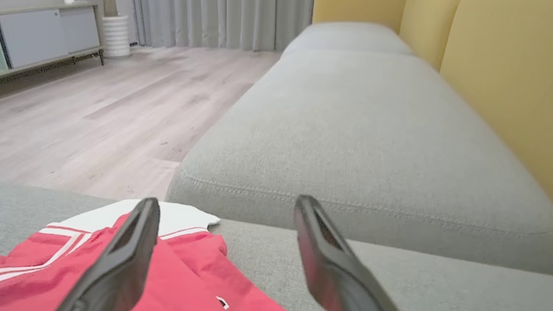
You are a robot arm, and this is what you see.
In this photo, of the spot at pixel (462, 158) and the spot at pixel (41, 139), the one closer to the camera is the spot at pixel (462, 158).
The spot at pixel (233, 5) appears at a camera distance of eleven feet.
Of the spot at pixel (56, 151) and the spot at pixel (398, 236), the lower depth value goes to the spot at pixel (398, 236).
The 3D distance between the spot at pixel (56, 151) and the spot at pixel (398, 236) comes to four feet.
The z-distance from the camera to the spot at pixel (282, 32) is eleven feet.
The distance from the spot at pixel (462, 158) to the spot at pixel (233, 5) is eleven feet.
